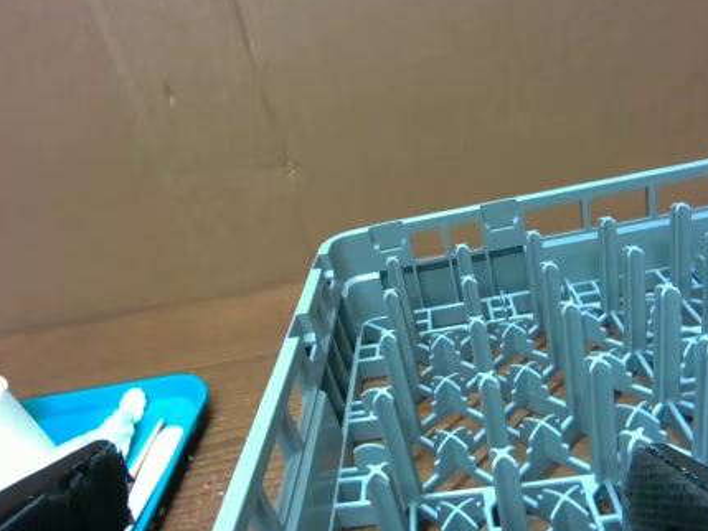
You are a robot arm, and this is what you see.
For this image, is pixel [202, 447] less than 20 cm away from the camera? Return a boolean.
False

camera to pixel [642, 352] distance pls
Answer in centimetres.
36.4 cm.

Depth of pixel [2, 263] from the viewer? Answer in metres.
0.692 m.

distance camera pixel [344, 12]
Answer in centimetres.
52.4 cm.

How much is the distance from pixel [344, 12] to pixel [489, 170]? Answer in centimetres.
21.8 cm.

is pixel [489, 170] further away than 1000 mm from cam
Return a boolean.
False

